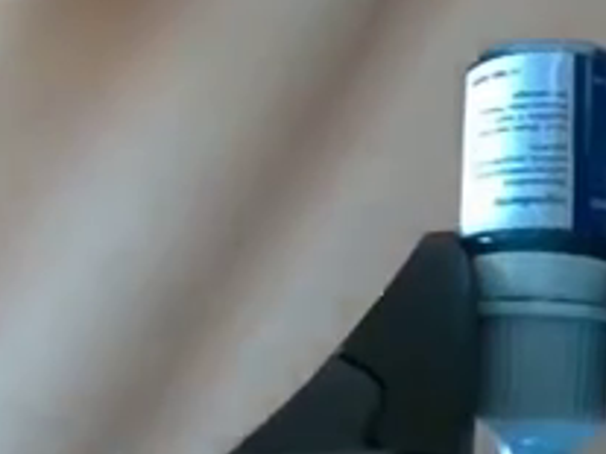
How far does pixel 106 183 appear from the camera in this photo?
0.592 ft

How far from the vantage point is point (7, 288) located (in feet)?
0.596

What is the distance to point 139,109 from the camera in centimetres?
18.2

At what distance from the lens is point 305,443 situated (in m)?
0.065

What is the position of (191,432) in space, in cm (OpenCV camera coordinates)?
(-1.6, 3.2, 15.9)

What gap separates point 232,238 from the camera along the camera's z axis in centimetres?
16.7

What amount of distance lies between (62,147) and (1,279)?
0.026 meters

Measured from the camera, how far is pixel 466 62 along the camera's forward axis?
0.520 ft

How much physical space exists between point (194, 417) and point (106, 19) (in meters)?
0.081

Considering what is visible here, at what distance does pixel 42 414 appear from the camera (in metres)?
0.171

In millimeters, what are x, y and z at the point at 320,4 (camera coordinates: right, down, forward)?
(3, -41, 174)

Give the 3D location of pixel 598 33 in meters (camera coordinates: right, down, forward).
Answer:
(0.049, -0.032, 0.150)

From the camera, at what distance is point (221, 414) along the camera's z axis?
158 millimetres

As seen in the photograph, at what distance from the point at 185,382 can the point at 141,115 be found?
51mm

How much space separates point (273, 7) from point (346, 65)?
0.021 m

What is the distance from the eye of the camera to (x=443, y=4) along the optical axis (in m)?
0.164
